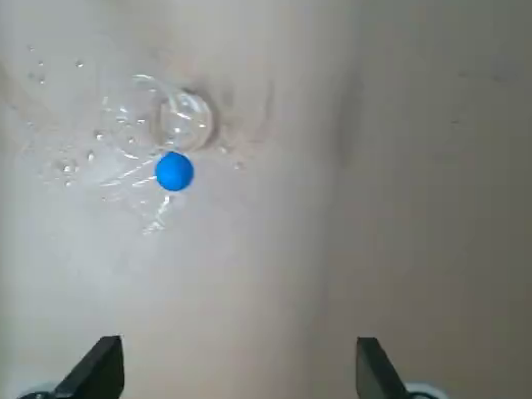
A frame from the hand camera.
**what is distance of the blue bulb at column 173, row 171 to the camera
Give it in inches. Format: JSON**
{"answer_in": 13.4}

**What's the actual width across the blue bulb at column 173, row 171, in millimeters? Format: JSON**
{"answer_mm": 32}

